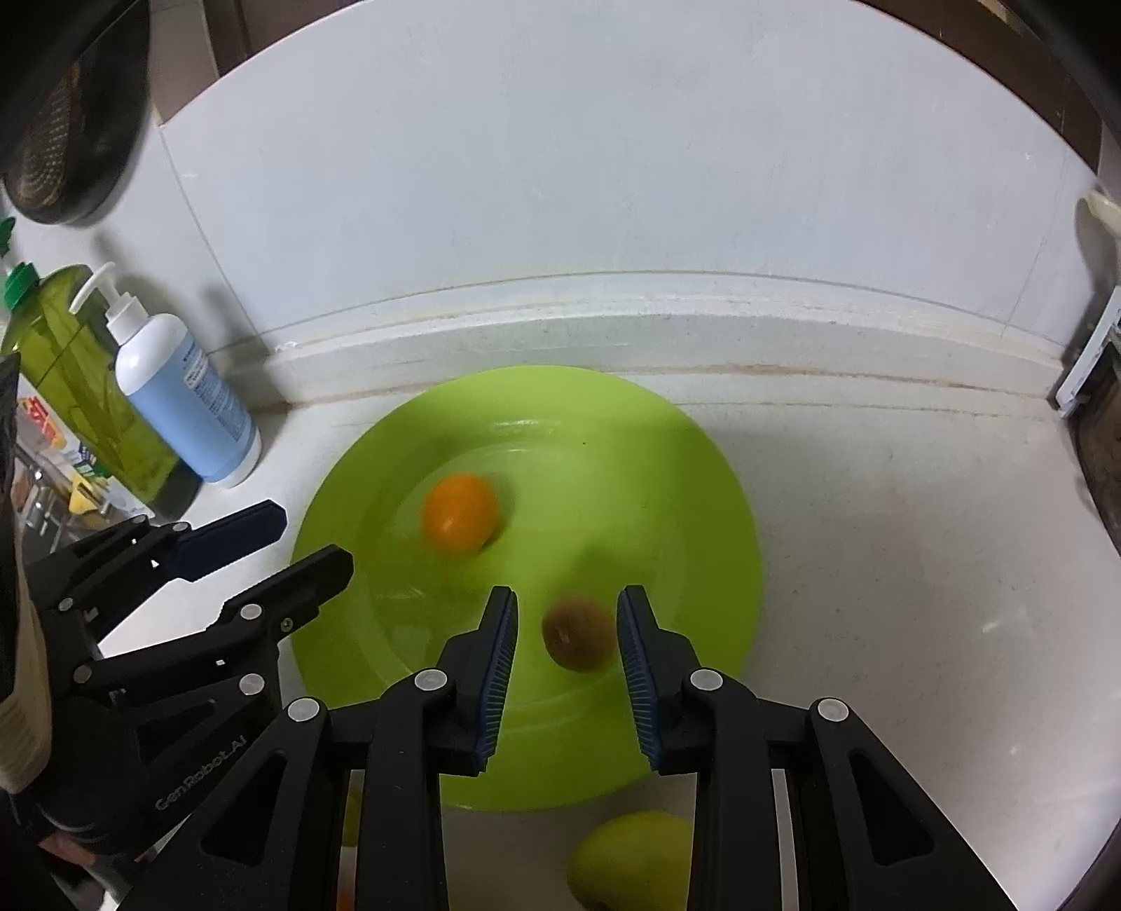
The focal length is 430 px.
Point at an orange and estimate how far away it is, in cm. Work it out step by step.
Position in the image: (459, 514)
Opposite edges: (451, 474), (468, 555)
Apparent span = sqrt((468 - 451)^2 + (555 - 474)^2) = 83 px
Real span: about 3.6 cm
Distance from the camera = focal length * real span / apparent span = 430 * 3.6 / 83 = 18.7 cm
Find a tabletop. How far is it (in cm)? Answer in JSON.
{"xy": [911, 561], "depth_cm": 16.9}
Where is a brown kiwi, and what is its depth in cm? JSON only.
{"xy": [579, 633], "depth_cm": 13.3}
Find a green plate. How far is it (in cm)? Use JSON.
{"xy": [708, 491], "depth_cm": 18.6}
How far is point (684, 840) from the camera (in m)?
0.094
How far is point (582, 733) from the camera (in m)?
0.138
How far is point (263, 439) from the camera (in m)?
0.267
